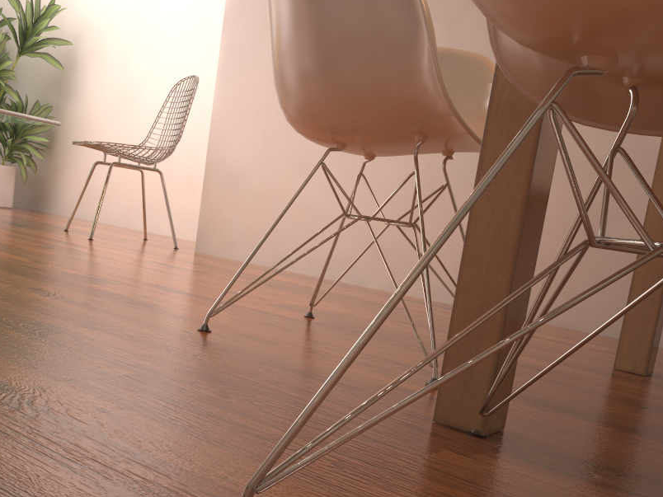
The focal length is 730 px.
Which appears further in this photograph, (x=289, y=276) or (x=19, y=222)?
(x=19, y=222)

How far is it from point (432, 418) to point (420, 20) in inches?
25.6

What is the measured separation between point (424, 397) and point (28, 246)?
1990mm

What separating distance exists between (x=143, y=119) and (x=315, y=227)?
7.48 ft

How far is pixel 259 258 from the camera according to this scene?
346 centimetres

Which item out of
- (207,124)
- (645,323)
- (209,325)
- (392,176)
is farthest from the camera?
(207,124)

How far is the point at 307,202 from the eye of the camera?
10.9ft

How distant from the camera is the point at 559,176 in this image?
267 centimetres

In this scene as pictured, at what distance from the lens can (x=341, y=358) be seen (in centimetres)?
138

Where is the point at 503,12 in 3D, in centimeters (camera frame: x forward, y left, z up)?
(58, -13, 18)

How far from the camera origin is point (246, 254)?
3503 mm

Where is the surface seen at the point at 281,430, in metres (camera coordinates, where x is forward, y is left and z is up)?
(0.85, 0.06, -0.22)

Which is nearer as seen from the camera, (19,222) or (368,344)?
(368,344)

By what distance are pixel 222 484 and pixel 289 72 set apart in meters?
0.95

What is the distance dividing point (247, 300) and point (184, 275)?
495 millimetres

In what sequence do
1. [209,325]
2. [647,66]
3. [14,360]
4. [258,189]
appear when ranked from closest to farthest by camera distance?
[647,66], [14,360], [209,325], [258,189]

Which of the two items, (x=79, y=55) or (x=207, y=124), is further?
(x=79, y=55)

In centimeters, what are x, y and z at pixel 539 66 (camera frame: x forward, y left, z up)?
(89, -24, 21)

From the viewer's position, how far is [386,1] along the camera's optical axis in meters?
1.27

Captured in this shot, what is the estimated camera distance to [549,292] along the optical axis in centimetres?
266

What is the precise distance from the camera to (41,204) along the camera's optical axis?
18.7 ft

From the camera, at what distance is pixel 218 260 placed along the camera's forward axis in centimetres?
340

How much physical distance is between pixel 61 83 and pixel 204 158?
5.51 feet
